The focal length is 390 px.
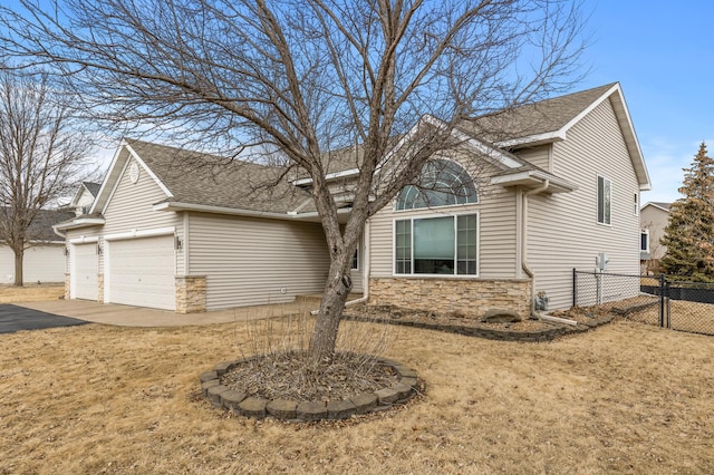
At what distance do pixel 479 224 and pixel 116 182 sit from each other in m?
12.3

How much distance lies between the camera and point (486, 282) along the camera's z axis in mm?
9242

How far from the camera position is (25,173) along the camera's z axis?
70.6 feet

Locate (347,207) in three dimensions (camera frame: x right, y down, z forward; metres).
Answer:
(-0.29, -0.90, 12.04)

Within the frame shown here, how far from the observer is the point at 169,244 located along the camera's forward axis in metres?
11.9

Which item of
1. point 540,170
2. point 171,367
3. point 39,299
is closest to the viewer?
point 171,367

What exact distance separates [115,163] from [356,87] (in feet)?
36.0

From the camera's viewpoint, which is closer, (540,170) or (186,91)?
(186,91)

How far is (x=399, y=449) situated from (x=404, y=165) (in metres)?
3.47

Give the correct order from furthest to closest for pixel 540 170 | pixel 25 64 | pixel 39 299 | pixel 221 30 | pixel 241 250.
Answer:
pixel 39 299
pixel 241 250
pixel 540 170
pixel 221 30
pixel 25 64

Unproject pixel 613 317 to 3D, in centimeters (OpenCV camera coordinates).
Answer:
(632, 197, 974)

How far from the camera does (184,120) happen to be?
15.4 ft

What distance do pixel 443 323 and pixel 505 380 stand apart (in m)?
3.32

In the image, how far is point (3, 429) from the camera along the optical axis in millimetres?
3746

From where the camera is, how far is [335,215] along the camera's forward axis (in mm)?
5137

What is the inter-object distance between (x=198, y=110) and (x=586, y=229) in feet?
35.4

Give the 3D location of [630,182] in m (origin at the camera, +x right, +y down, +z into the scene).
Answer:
(9.74, -1.96, 14.02)

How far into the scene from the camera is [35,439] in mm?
3529

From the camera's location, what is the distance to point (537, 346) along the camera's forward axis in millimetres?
7105

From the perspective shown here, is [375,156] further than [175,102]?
Yes

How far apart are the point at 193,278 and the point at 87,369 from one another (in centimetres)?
568

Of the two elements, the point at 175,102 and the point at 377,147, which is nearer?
the point at 175,102

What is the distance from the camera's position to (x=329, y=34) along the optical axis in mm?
5402
